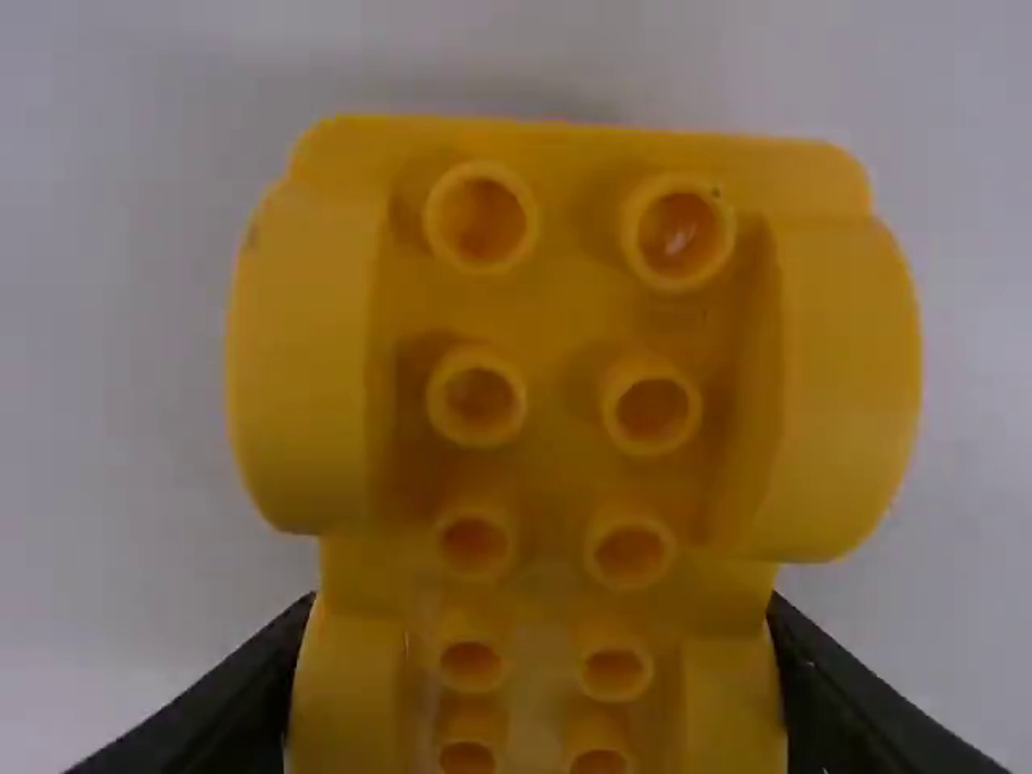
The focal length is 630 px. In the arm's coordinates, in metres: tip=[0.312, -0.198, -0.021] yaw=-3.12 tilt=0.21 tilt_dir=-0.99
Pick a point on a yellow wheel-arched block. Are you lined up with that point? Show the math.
Yellow wheel-arched block: at (557, 323)
Spot straight below the gripper: (533, 621)
Gap right in the image ≈ 0.005 m
Gap up in the image ≈ 0.049 m
Image right, in the arm's axes = (cos(yaw), sin(yaw)) = (cos(-3.12), sin(-3.12)) = (-1.000, -0.022)
Image up, in the arm's axes = (-sin(yaw), cos(yaw)) = (0.022, -1.000)
Move = gap right * image right + gap up * image up = 0.005 * (-1.000, -0.022) + 0.049 * (0.022, -1.000) = (-0.004, -0.049) m
Goal = tip + move = (0.312, -0.198) + (-0.004, -0.049) = (0.308, -0.247) m
Length of the move = sqrt((-0.004)^2 + (-0.049)^2) = 0.049 m
Lined up (within 0.02 m)? 0.049 >= 0.02, so no
